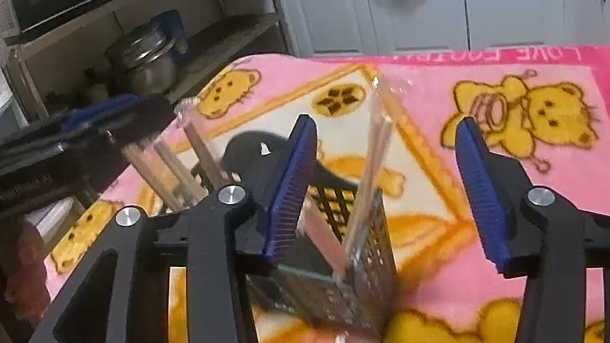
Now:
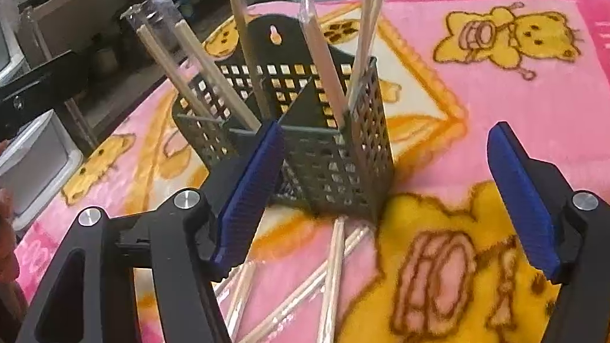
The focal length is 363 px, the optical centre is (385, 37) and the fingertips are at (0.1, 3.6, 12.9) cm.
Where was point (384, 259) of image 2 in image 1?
out of view
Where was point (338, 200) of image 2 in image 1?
[337, 318]
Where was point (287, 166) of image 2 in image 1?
[283, 287]
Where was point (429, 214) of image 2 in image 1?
[434, 333]
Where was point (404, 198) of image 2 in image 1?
[407, 316]
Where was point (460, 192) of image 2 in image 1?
[467, 312]
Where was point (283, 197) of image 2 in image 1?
[281, 307]
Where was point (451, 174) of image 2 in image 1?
[458, 290]
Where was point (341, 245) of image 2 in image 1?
out of view
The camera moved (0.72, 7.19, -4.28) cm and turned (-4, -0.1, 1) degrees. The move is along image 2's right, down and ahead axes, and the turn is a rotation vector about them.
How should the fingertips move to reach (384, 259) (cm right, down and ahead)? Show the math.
In image 1: out of view, so can't triangulate
Estimated depth ≈ 24.3 cm
Right of the camera ≈ -0.1 cm
Down from the camera ≈ 17.3 cm
Offset = (right, down, depth) − fingertips = (-0.1, 17.3, 24.3) − (0.1, 3.6, 12.9) = (-0.2, 13.7, 11.4) cm
Is that point where the fingertips would close? no
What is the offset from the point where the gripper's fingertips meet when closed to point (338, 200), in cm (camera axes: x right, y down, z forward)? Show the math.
In image 1: (337, 318)
Lens distortion: too large to triangulate
Estimated depth ≈ 27.7 cm
Right of the camera ≈ -3.9 cm
Down from the camera ≈ 13.6 cm
Offset = (right, down, depth) − fingertips = (-3.9, 13.6, 27.7) − (0.1, 3.6, 12.9) = (-4.0, 10.0, 14.8) cm
Is that point where the fingertips would close? no
